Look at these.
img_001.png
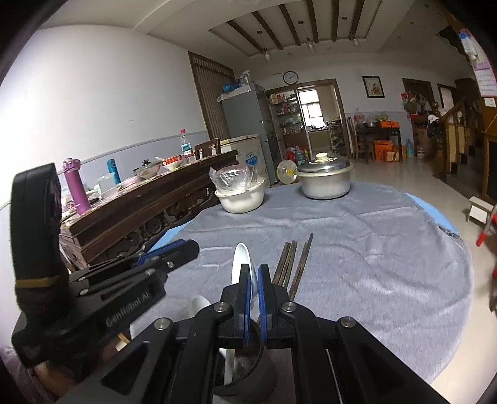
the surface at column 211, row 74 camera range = 258.1 cm
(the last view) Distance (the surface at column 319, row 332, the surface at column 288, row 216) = 49.5 cm
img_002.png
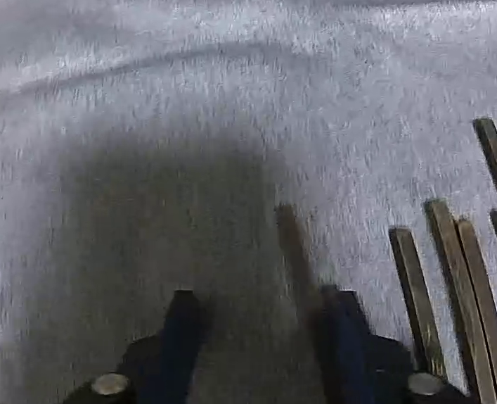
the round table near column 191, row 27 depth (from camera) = 18.0 cm
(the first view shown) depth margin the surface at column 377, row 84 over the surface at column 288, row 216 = 236.8 cm
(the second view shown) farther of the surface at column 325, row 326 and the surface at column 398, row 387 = the surface at column 325, row 326
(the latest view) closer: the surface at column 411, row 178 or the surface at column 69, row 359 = the surface at column 69, row 359
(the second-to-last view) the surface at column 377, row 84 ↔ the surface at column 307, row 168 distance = 469.7 cm
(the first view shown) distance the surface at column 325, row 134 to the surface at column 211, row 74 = 322.2 cm
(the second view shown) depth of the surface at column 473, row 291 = 12.6 cm
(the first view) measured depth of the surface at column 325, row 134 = 441.5 cm
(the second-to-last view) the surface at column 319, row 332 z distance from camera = 6.2 cm
